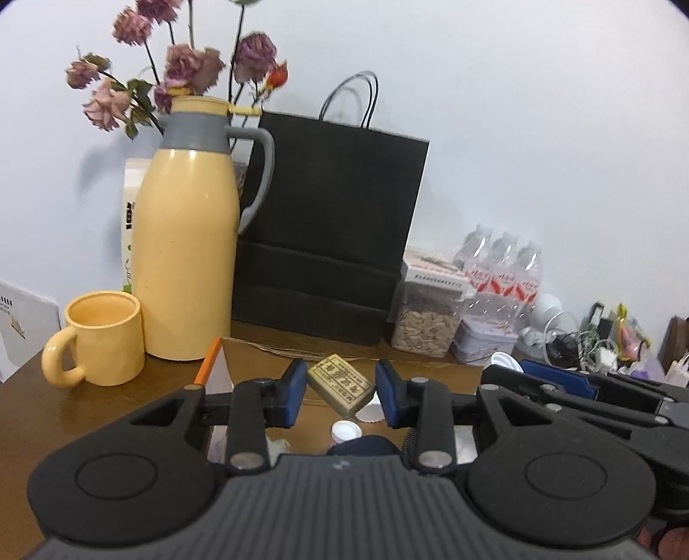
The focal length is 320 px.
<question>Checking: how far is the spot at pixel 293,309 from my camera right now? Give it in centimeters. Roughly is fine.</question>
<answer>Approx. 50 cm.</answer>
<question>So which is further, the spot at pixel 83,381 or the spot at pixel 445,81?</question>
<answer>The spot at pixel 445,81.</answer>
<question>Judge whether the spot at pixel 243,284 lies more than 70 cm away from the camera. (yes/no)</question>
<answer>No.</answer>
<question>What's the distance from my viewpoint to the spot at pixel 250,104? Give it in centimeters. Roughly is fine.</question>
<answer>Approx. 49 cm.</answer>
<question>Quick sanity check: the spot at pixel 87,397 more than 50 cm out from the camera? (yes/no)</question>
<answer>No.</answer>
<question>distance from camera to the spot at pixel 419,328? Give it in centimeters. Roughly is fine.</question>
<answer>Approx. 50 cm.</answer>
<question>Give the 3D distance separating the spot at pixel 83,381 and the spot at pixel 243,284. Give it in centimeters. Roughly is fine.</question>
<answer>Approx. 28 cm.</answer>
